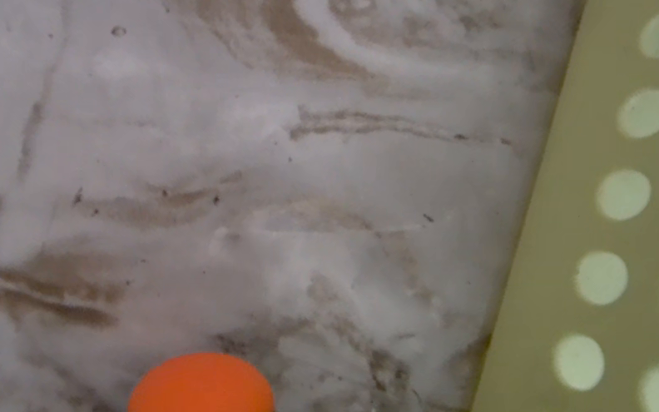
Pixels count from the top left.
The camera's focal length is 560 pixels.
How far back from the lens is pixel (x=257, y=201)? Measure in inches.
4.3 in or so.
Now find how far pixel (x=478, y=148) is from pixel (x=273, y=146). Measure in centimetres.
It's about 4.8 cm.
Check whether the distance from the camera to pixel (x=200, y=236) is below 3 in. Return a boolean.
false
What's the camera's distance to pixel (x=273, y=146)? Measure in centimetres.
Somewhere near 10.9 cm.
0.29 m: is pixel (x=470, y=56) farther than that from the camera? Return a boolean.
false
